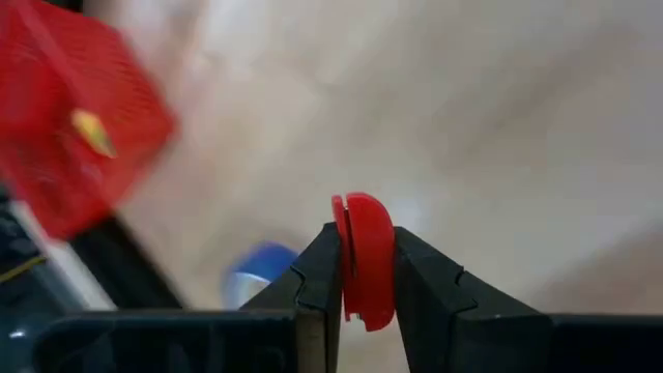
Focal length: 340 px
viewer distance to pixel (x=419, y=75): 0.15 m
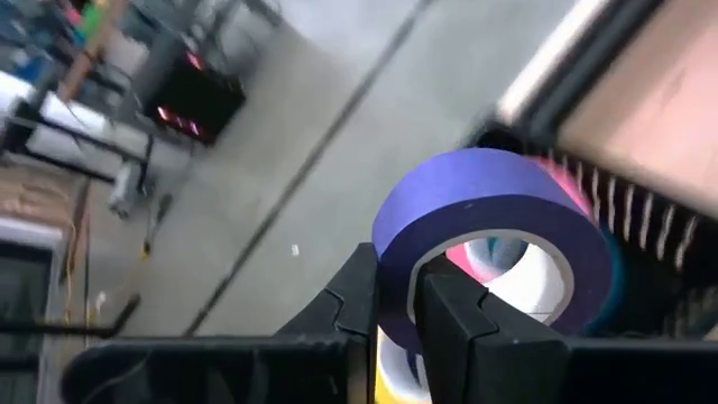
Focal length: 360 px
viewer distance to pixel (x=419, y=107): 1.47 m
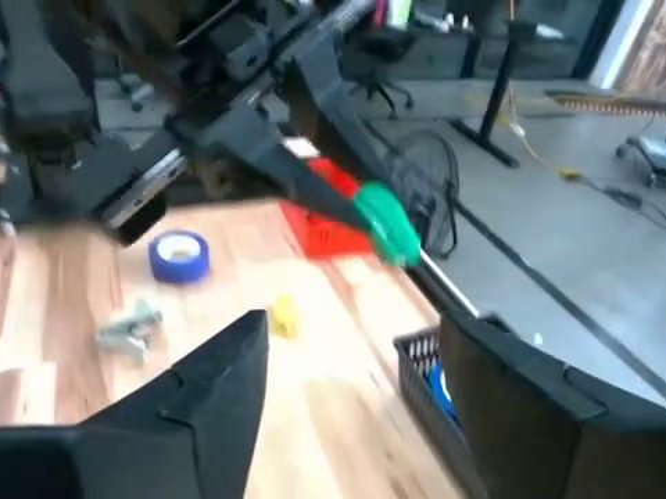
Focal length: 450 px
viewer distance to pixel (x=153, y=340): 0.40 m
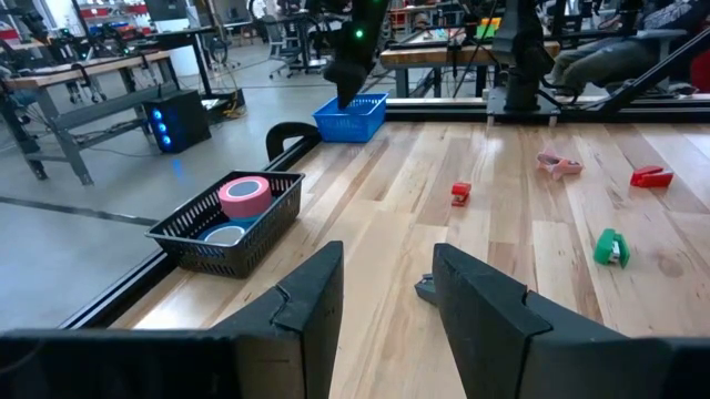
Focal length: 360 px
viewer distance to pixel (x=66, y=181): 2.96 m
